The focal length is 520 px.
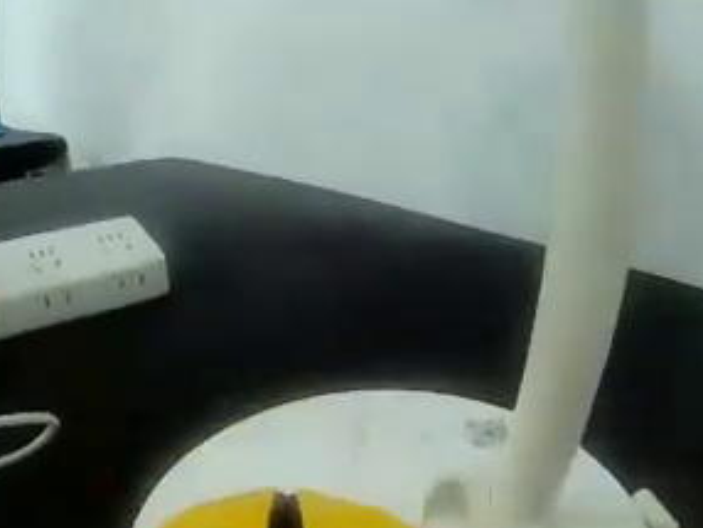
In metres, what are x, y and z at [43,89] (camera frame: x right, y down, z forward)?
(-0.962, -0.558, 1.362)

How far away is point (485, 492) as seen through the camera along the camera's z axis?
12.8 cm

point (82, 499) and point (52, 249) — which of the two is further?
point (52, 249)

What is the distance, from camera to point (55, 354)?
225 millimetres

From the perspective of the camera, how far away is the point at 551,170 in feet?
1.356

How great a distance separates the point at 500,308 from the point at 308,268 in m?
0.132

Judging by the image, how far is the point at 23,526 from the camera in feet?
0.408

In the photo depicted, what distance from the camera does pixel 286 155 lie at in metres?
0.647

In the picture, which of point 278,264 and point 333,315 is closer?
point 333,315

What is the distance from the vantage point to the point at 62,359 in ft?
0.728

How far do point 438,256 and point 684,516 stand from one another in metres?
0.276

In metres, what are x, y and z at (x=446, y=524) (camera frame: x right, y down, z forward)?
(0.027, 0.068, 0.123)

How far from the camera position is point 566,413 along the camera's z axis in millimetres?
107

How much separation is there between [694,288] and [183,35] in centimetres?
77.9

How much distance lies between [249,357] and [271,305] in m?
0.060

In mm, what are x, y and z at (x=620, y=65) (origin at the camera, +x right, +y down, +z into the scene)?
(49, -35, 79)

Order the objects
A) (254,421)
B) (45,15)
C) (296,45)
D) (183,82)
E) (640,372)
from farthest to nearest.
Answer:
(45,15)
(183,82)
(296,45)
(640,372)
(254,421)

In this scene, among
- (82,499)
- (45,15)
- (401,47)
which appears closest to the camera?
(82,499)

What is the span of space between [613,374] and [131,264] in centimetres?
26.7

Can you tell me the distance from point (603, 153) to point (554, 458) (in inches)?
2.79

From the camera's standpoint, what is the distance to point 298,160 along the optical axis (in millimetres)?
632

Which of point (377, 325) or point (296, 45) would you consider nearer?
point (377, 325)

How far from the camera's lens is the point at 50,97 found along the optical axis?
4.352ft
